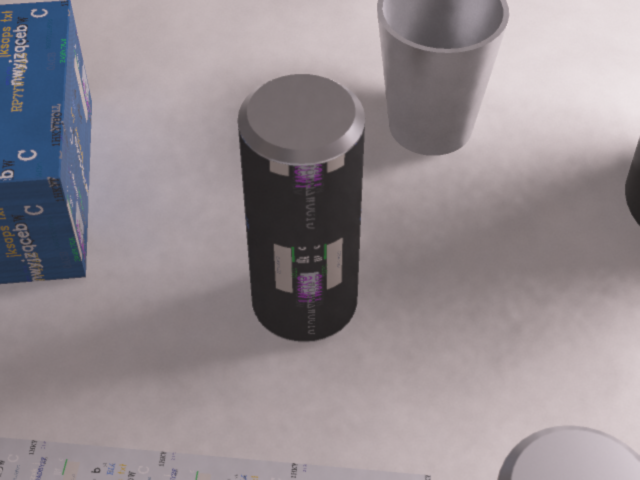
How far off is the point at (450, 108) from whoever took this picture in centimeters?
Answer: 60.3
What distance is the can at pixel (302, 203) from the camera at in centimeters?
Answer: 47.3
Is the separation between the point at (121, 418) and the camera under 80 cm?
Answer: Yes.
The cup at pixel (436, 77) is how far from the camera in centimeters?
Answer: 58.2
